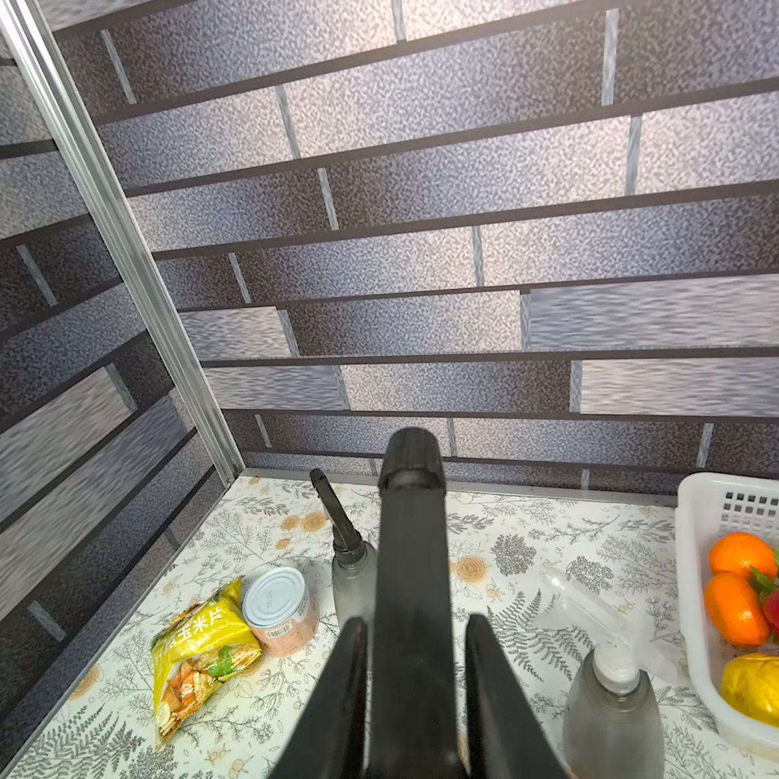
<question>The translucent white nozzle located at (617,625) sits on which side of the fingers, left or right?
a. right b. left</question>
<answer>a.</answer>
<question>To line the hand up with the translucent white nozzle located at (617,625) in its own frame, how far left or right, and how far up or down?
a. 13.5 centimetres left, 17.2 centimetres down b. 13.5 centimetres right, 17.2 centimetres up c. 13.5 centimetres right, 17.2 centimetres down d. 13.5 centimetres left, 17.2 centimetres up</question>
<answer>c.</answer>
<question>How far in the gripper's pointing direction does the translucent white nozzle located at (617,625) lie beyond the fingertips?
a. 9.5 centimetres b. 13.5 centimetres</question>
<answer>b.</answer>
